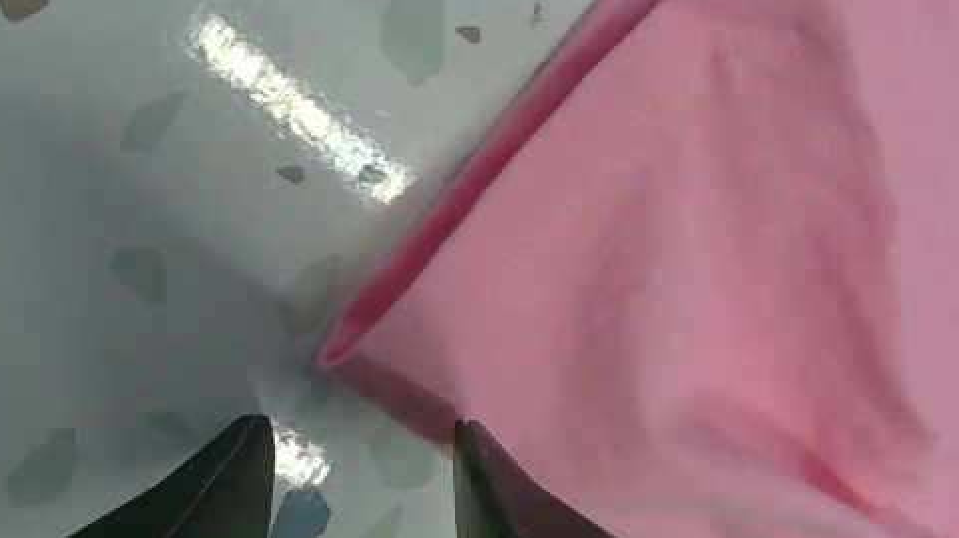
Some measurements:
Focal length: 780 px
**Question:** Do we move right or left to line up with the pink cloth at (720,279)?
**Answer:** Right.

